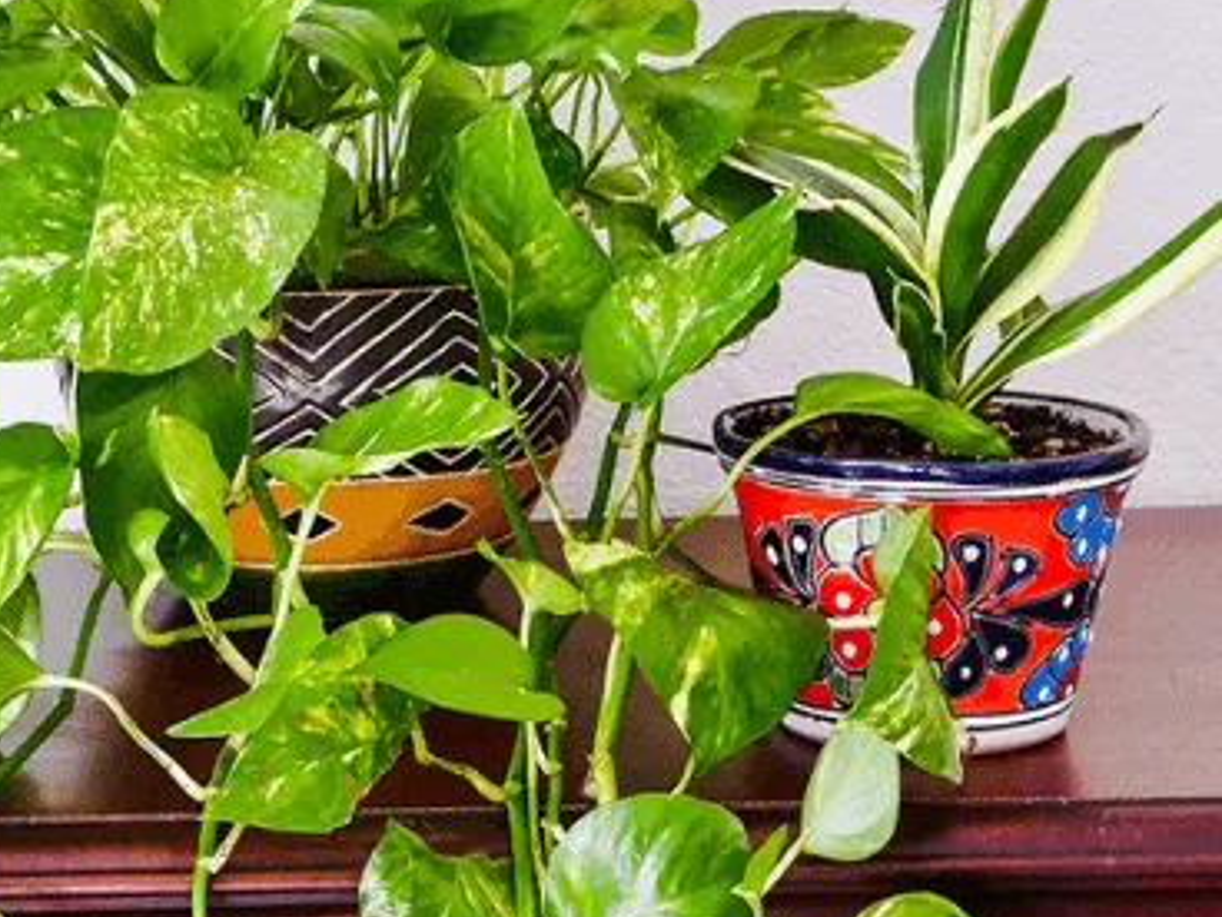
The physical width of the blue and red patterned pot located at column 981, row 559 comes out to 0.14 m.
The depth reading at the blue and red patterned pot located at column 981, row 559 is 1.54 m.
